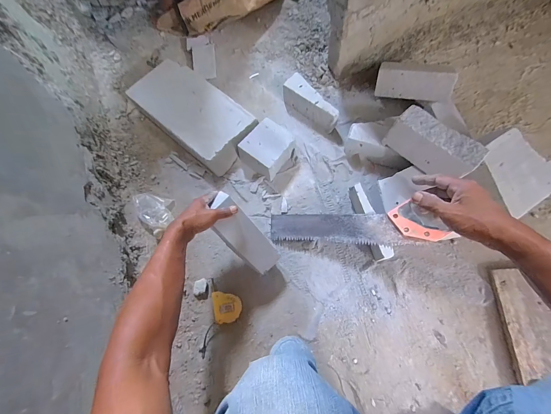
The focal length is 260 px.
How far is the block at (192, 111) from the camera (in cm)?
81.1
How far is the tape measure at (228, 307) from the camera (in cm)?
64.3
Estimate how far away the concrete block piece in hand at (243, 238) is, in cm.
59.2
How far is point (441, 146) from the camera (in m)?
0.59
